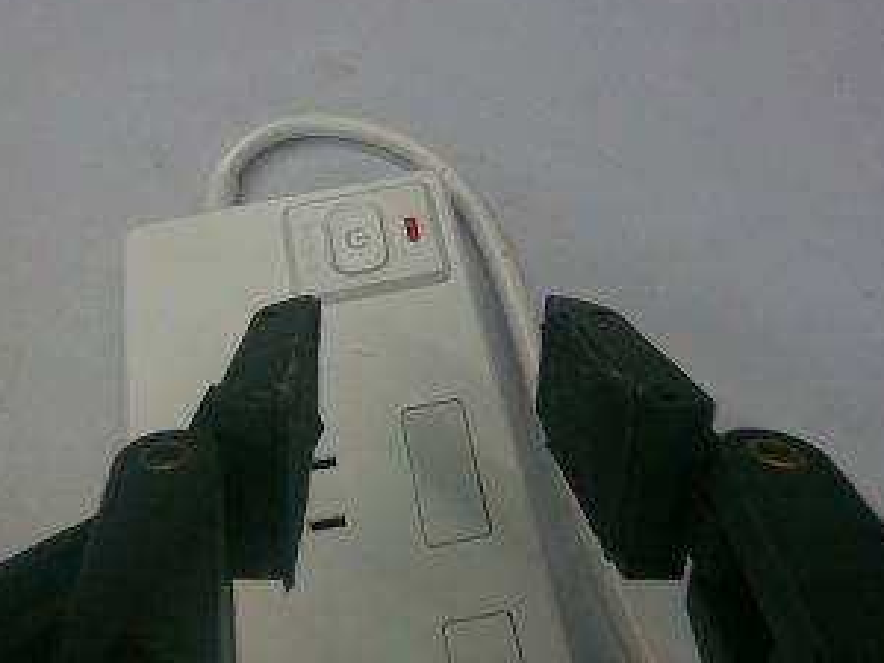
Prompt: Image-space vertical direction needed to move the power button onto the power strip: up or down?
Response: Down

Prompt: Is the power button broader than 2.6 cm? (yes/no)
Response: No

